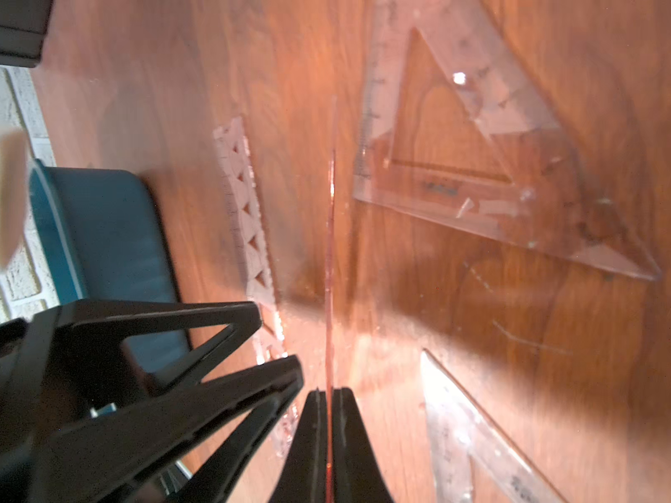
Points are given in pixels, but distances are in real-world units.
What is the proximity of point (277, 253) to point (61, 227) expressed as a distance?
153 mm

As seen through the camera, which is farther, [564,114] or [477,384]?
[477,384]

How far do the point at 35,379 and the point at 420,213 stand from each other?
5.31 inches

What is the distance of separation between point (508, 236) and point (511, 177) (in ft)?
0.051

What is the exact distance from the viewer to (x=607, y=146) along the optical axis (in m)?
0.065

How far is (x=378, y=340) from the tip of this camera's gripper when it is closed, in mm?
34

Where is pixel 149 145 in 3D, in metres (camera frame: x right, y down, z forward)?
(-0.148, -0.079, 0.223)

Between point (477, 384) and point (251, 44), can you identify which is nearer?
point (477, 384)

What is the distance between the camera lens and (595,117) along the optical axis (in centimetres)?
6.5

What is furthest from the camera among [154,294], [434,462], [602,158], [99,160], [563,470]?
[99,160]

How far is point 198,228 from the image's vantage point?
202 millimetres

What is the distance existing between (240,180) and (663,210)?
16.0 cm

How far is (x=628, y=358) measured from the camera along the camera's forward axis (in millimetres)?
72

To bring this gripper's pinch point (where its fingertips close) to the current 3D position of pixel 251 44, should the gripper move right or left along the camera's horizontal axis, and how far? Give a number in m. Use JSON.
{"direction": "left", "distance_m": 0.039}

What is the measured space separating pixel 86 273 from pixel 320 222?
179 millimetres

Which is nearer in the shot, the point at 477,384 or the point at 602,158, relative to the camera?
the point at 602,158

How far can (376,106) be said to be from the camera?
9.8 centimetres

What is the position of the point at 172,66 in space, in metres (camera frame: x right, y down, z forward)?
(-0.103, -0.109, 0.177)

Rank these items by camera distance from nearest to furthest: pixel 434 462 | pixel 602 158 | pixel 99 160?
pixel 602 158 < pixel 434 462 < pixel 99 160

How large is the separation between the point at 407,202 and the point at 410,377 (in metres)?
0.066

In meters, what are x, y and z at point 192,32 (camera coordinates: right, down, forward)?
(-0.080, -0.114, 0.156)

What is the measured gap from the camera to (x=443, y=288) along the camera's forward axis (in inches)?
3.86

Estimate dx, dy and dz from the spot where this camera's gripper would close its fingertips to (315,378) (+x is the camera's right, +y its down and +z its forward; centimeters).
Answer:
(-1.1, 1.5, 6.0)

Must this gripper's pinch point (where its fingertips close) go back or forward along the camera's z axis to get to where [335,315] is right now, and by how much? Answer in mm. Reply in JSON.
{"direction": "forward", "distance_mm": 38}

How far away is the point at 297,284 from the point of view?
14.7 centimetres

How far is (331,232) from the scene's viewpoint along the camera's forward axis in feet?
0.406

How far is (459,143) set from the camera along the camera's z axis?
3.32 inches
